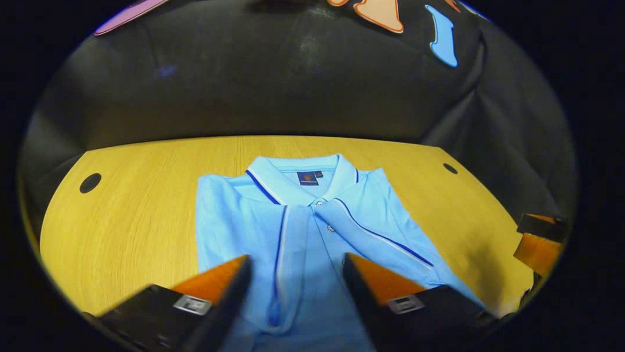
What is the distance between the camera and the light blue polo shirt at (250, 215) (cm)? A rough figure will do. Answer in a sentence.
Looking through the camera, the light blue polo shirt at (250, 215) is about 18cm away.
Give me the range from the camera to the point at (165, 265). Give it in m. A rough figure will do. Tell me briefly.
The point at (165, 265) sits 0.11m from the camera.
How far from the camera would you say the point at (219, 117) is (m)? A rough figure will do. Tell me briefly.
The point at (219, 117) lies at roughly 0.28m from the camera.
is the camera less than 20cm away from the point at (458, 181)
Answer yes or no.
No
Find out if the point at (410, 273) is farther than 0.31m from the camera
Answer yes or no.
No
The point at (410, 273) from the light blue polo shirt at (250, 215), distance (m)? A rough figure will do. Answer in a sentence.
A string stretched from the point at (410, 273) to the light blue polo shirt at (250, 215) would measure 0.18m.
